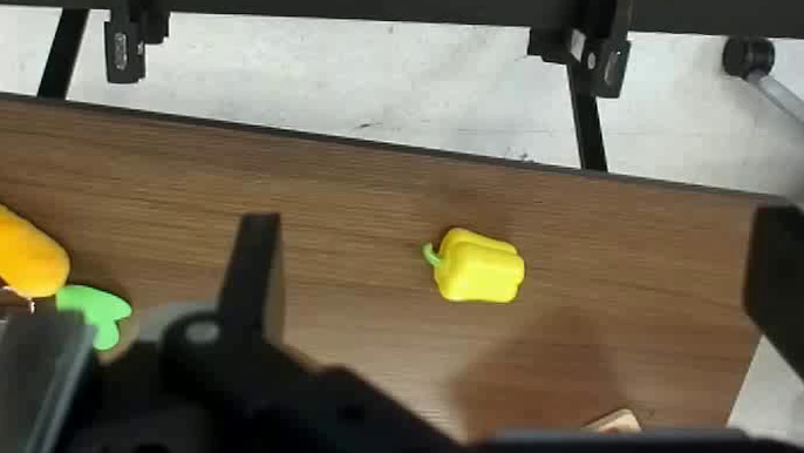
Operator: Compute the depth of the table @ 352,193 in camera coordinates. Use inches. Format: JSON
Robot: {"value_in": 24.1}
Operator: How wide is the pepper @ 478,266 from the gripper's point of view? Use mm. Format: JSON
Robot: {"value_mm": 49}
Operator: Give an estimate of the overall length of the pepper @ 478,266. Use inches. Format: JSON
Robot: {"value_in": 2.7}
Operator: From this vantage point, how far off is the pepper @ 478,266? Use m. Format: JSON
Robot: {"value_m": 0.594}
